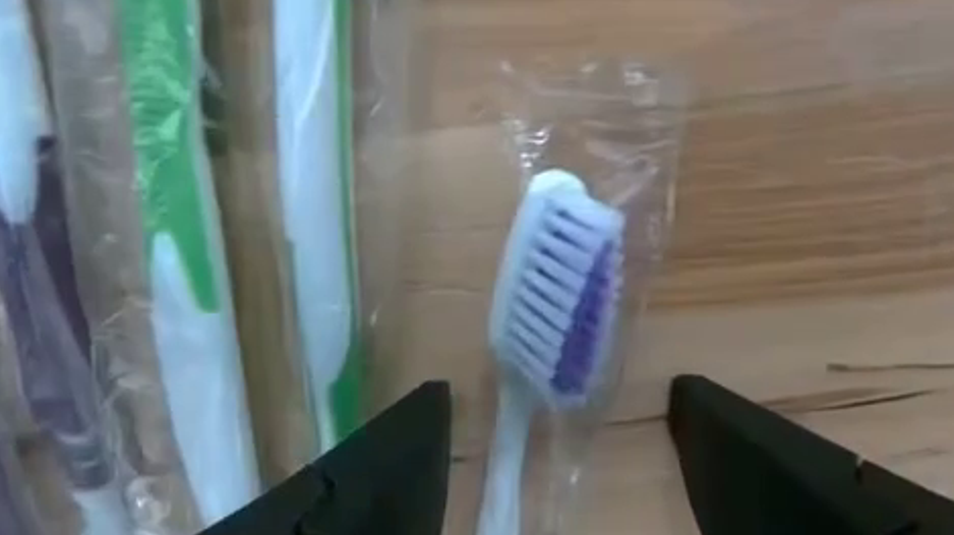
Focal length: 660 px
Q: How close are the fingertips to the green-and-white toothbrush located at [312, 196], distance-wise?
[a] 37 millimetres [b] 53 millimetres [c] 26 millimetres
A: [b]
